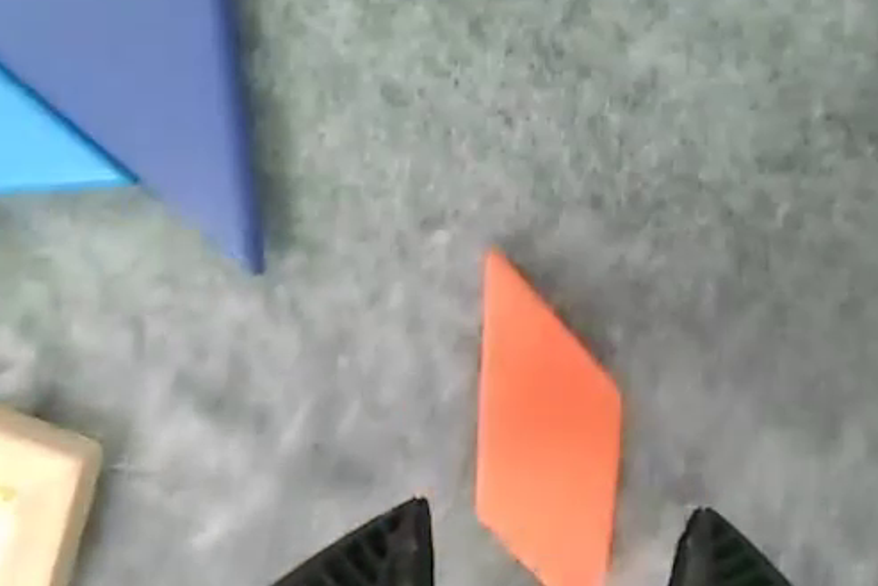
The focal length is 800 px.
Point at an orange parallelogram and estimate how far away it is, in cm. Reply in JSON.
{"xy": [549, 428], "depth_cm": 14.8}
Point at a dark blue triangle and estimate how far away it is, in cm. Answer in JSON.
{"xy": [141, 81], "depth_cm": 12.8}
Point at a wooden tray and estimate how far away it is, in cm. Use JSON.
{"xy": [20, 510], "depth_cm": 14.6}
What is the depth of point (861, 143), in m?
0.141
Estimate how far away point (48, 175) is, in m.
0.131
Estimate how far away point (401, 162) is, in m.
0.141
